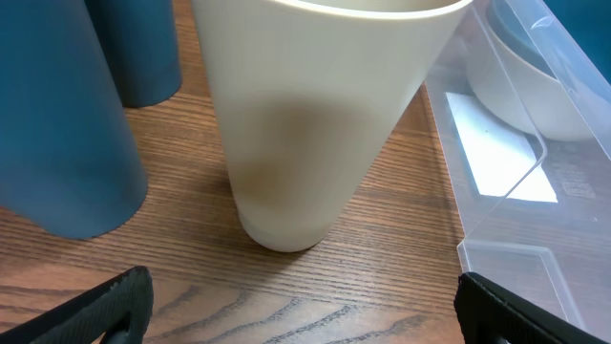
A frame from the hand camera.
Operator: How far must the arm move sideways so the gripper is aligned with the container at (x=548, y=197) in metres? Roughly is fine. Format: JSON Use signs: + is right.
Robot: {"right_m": 0.12}
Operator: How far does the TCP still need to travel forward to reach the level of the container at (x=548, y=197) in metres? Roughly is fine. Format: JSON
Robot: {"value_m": 0.06}
